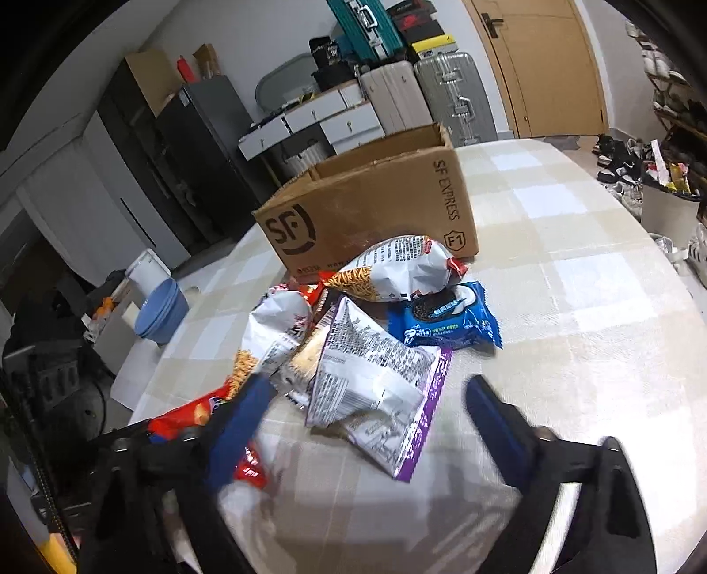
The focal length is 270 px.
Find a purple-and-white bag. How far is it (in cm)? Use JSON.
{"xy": [376, 389], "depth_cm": 13.7}
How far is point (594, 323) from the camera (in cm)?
14.0
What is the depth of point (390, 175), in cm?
18.7
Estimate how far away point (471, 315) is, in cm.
16.0
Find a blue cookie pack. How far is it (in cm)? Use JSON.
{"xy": [446, 322], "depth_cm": 16.5}
